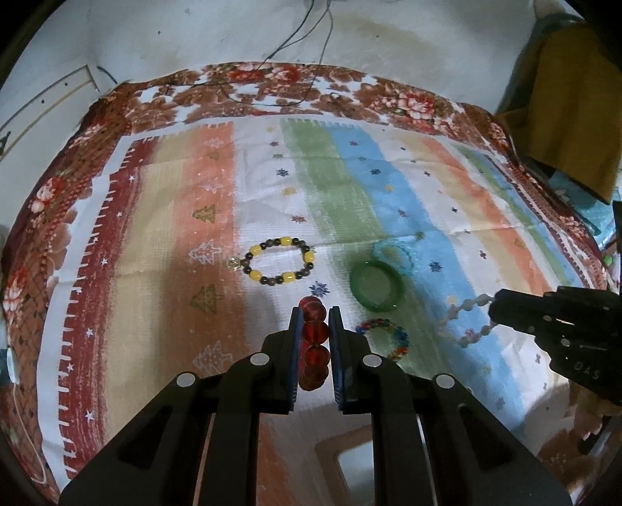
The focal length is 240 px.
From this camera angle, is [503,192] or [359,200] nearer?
[359,200]

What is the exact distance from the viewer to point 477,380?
0.768 feet

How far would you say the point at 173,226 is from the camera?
300mm

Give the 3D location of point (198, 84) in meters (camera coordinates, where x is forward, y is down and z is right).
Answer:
(0.592, -0.595, -0.401)

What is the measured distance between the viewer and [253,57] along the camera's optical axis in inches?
26.80

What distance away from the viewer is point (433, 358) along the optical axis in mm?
255

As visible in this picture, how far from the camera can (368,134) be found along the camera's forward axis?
57.3 cm

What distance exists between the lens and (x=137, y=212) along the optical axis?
1.001 ft

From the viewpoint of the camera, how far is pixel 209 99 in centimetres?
55.5

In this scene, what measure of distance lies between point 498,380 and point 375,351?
0.679 feet

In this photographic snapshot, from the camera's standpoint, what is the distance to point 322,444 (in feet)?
0.593

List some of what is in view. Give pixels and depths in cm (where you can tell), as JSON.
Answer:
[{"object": "multicoloured bead bracelet", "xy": [383, 337]}, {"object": "red bead bracelet", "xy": [314, 343]}, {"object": "light blue bead bracelet", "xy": [393, 253]}, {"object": "striped cloth", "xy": [389, 187], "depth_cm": 44.2}, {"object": "green bangle", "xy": [375, 286]}, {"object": "small clear bead", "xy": [232, 263]}]

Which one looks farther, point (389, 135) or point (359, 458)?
point (389, 135)

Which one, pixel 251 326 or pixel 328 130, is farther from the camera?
pixel 328 130

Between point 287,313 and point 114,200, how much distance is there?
0.374m

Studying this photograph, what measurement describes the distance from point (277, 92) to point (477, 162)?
749 mm

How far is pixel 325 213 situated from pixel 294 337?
290 millimetres

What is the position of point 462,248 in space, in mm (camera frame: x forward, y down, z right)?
(380, -16, 272)
